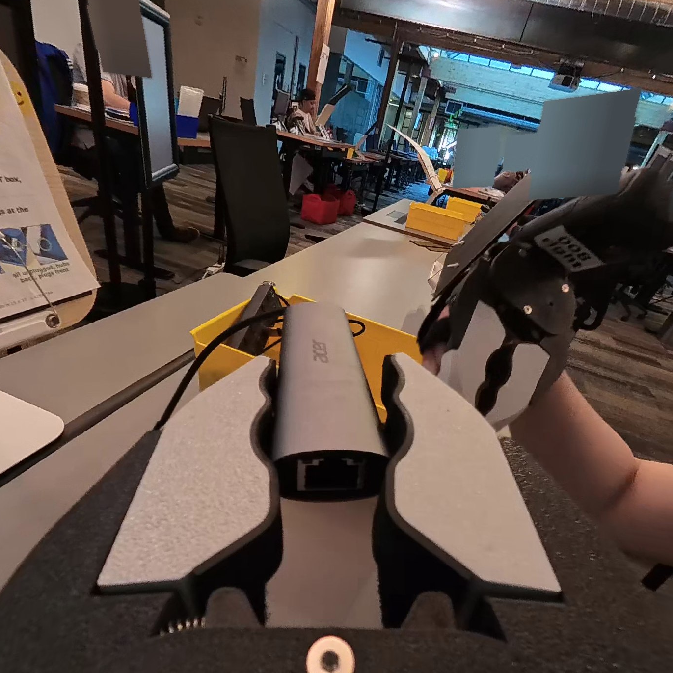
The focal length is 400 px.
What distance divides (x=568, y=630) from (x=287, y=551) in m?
0.339

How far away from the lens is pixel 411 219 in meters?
2.067

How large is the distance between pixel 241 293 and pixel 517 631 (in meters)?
0.844

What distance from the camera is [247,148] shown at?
147.9 cm

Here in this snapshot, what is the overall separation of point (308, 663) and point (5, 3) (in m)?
1.009

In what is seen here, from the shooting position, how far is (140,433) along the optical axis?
0.434 m

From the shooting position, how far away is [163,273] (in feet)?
8.500

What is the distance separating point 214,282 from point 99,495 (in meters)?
0.847

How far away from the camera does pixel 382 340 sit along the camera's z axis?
59.3 centimetres

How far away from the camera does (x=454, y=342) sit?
0.248 m

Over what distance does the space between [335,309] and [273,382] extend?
64mm

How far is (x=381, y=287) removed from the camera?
1.202m

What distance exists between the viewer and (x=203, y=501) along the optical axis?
0.072 metres

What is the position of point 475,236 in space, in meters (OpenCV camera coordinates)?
(0.344, -0.242, 1.024)

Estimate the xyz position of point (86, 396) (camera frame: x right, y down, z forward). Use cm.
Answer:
(-30.2, 7.3, 47.0)

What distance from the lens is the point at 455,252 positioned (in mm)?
1085

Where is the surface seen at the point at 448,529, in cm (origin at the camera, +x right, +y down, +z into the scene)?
(2.0, 3.5, 6.7)
